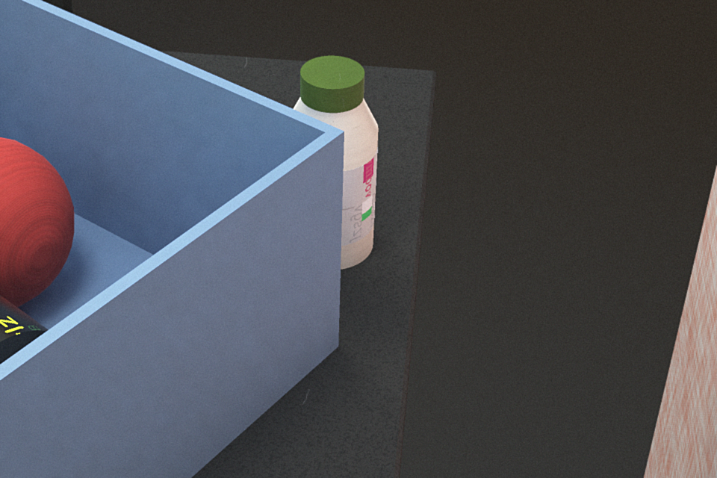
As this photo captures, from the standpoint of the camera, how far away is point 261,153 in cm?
58.8

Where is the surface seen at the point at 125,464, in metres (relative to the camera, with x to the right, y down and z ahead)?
(-0.089, 0.087, 0.520)

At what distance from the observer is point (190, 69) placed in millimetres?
593

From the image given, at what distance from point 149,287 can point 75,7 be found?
1.927 metres

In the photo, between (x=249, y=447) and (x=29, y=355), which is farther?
(x=249, y=447)

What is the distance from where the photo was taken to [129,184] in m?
0.659

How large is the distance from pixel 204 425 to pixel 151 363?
60 mm

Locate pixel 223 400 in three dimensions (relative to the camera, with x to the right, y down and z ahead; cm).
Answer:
(-5.6, 6.7, 56.3)

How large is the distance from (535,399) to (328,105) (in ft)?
3.400

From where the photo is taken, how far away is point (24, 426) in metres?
0.458

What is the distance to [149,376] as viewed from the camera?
50.9 cm

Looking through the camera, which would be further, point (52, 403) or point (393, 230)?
point (393, 230)

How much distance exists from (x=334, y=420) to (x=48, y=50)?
0.224 m

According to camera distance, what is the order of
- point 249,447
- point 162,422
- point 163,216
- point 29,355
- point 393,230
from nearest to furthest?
point 29,355
point 162,422
point 249,447
point 163,216
point 393,230

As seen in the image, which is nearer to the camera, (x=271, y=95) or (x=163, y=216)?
(x=163, y=216)

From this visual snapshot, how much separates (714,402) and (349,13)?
1.609 metres

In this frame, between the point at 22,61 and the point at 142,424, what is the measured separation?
0.229 meters

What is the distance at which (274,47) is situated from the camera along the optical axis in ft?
7.340

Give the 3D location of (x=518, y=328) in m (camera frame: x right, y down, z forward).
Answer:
(0.202, 0.112, 1.705)

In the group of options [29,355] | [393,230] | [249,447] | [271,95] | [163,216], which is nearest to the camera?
[29,355]

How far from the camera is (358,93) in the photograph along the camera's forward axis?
629mm

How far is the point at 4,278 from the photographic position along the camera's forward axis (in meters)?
0.598

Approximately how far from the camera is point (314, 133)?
56.1 cm
